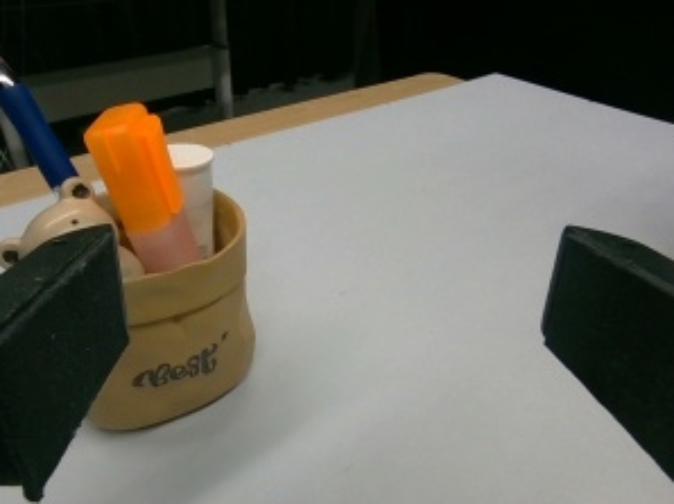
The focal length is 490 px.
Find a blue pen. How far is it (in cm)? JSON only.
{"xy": [16, 98], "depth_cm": 17.9}
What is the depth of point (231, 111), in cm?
187.4
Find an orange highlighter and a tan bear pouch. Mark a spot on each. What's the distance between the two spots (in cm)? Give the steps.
Orange highlighter: pixel (125, 141), depth ≈ 14.8 cm
Tan bear pouch: pixel (182, 367), depth ≈ 18.8 cm
Difference in the image plane ≈ 7.6 cm
Depth difference = 18.8 − 14.8 = 4.0 cm
Straight-line distance = √(difference in the image plane² + depth difference²) = √(7.6² + 4.0²) = 8.6 cm
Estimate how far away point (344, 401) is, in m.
0.22
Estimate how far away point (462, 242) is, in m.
0.32
